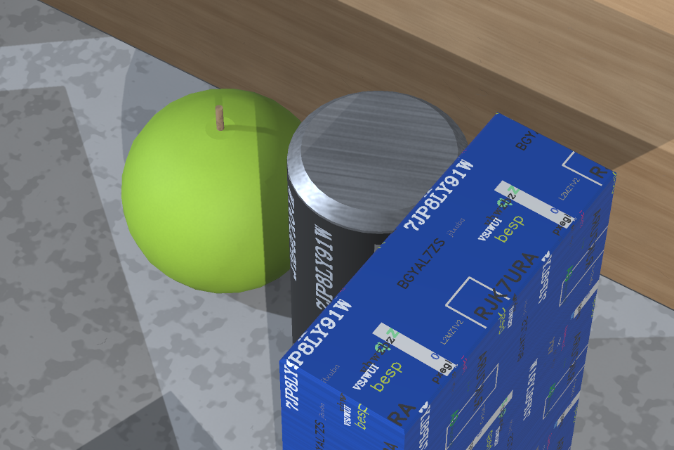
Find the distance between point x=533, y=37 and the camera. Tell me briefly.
Roughly 1206 mm from the viewpoint.
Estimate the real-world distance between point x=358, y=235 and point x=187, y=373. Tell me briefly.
Somewhere around 145 mm.
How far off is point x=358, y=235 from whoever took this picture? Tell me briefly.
About 565 mm from the camera.
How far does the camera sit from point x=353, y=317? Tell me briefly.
Maybe 481 mm.
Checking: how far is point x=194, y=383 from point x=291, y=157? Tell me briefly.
Roughly 137 mm in a straight line.
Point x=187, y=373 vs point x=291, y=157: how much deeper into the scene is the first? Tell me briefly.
Roughly 112 mm farther from the camera.
